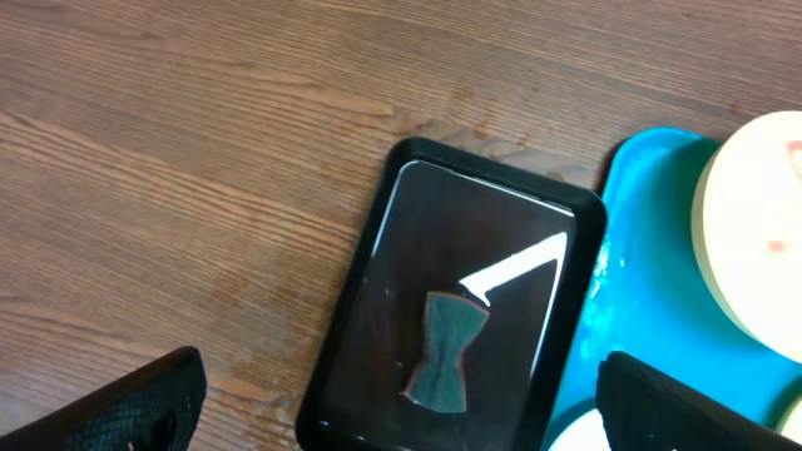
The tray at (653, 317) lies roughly 34.0 centimetres from the fingertips.
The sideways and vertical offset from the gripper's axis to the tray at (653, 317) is 21.8 centimetres right and 15.4 centimetres down.
